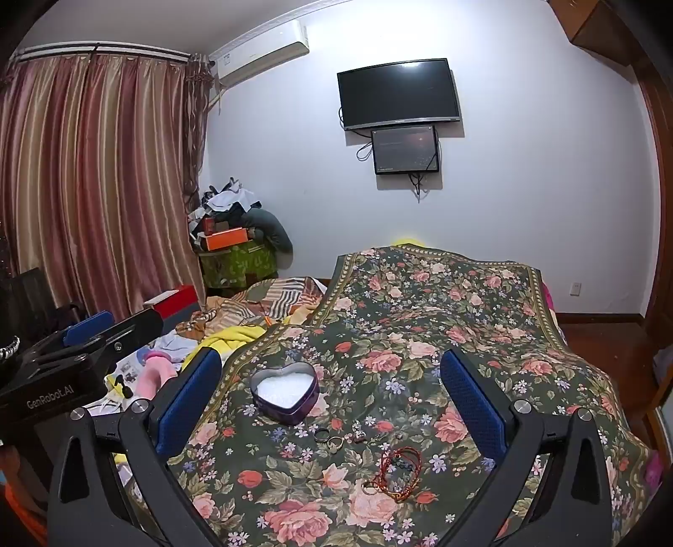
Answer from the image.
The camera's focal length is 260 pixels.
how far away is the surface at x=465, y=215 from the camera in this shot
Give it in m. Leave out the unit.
1.38
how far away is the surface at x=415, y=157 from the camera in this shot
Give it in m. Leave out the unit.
1.32
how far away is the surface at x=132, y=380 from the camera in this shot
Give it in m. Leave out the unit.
0.65
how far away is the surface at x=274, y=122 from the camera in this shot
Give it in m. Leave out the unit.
1.68
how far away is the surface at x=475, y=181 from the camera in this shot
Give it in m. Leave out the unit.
1.28
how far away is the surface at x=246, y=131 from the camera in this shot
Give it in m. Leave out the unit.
1.80
